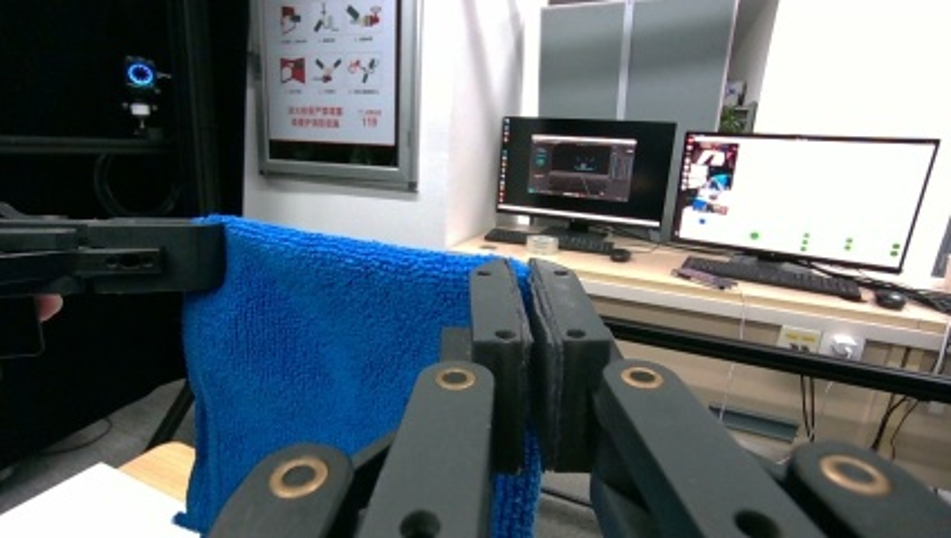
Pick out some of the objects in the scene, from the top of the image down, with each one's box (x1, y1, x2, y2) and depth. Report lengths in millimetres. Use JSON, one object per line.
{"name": "framed wall poster", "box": [253, 0, 419, 188], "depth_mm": 1532}
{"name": "gray cabinet", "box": [538, 0, 738, 173], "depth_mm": 1692}
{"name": "computer monitor", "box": [496, 117, 675, 233], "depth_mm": 1722}
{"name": "computer monitor", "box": [671, 132, 940, 273], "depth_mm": 1322}
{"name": "black keyboard", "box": [484, 229, 615, 256], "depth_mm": 1690}
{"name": "tape roll", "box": [527, 235, 558, 256], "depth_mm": 1544}
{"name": "black keyboard", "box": [682, 256, 861, 300], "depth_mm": 1341}
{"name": "black computer mouse", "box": [875, 289, 906, 309], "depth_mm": 1164}
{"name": "white power socket", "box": [819, 332, 866, 361], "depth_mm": 1139}

